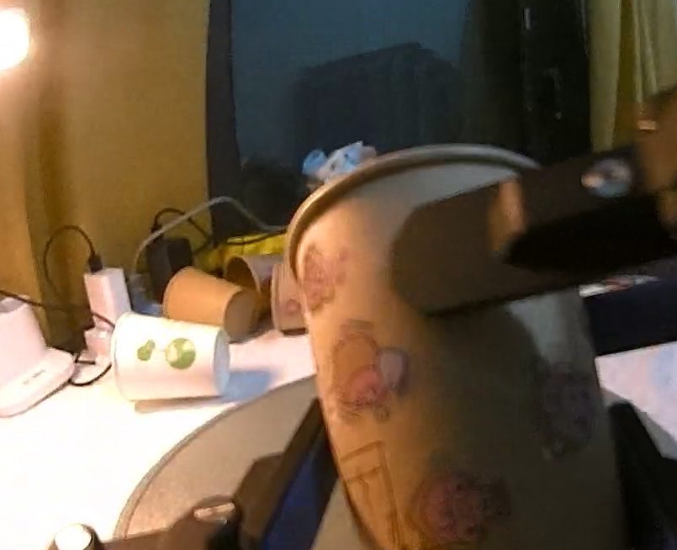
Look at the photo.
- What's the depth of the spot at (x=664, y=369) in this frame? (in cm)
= 31.3
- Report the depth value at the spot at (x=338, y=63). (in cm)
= 80.2
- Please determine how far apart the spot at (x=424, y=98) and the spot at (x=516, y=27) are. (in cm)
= 35.7
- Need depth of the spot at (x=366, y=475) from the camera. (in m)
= 0.084
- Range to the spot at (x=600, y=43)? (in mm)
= 991
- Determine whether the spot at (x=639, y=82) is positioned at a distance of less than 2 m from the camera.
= yes
